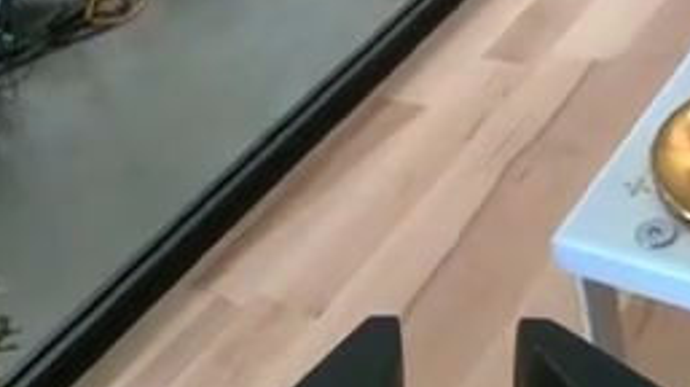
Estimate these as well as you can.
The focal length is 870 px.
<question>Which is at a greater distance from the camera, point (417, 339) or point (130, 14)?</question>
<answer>point (130, 14)</answer>
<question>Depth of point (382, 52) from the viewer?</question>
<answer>approx. 57.9 centimeters</answer>
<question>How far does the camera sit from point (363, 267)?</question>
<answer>approx. 45.1 centimeters</answer>
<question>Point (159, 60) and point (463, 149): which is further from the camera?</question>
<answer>point (159, 60)</answer>
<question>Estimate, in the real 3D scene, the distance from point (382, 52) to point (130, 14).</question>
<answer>approx. 259.0 centimeters</answer>
